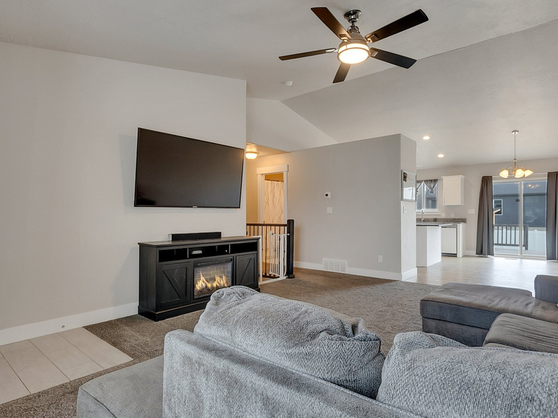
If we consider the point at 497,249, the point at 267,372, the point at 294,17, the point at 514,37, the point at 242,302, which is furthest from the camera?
the point at 497,249

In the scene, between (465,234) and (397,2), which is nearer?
(397,2)

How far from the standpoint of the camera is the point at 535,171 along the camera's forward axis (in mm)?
7554

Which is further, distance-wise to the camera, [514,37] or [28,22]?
[514,37]

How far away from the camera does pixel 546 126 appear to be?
5749 mm

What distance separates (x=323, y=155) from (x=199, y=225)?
297 centimetres

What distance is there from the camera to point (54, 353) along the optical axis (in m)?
2.70

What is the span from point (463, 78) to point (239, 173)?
3.57 m

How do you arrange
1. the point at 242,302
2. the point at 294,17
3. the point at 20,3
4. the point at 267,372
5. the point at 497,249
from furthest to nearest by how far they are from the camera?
the point at 497,249, the point at 294,17, the point at 20,3, the point at 242,302, the point at 267,372

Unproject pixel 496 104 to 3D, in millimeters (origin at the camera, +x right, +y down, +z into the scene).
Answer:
(3570, -1709, 5181)

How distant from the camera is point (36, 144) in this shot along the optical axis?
3.12 meters

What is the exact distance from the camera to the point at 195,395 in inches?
34.3

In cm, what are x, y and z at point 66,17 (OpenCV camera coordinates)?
(-164, -149, 275)

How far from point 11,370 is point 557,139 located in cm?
870

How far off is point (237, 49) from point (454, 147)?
5722 millimetres

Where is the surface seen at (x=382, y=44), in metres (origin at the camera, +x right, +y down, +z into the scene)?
(1.20, -1.90, 3.77)

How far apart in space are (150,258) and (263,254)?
329 cm

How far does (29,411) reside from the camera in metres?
1.93

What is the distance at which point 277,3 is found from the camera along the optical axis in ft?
9.31

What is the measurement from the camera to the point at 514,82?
14.9 feet

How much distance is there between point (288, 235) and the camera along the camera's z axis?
221 inches

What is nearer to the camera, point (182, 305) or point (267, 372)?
point (267, 372)

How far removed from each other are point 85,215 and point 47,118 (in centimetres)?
92
